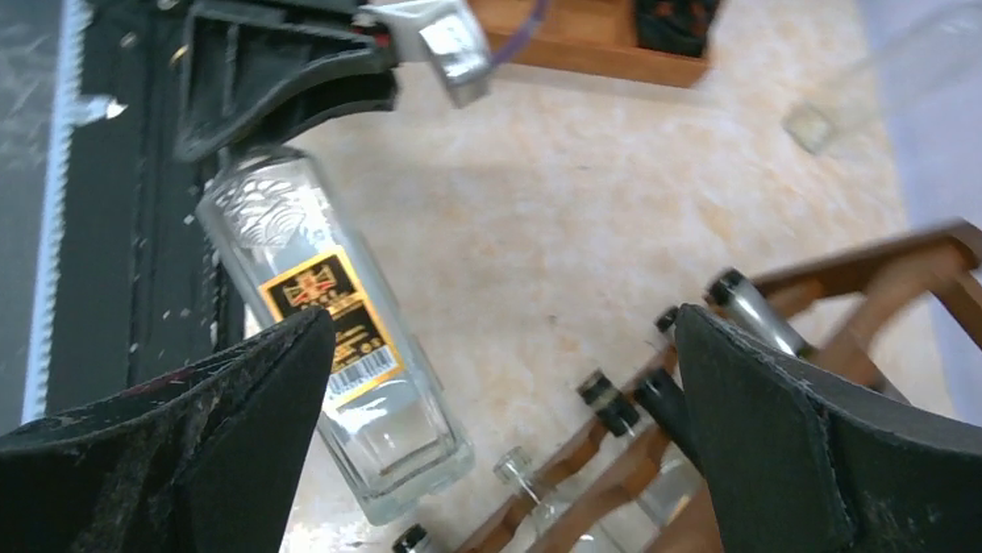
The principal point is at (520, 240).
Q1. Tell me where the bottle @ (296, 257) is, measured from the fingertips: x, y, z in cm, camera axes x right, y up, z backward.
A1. -11.2, 1.2, -14.6

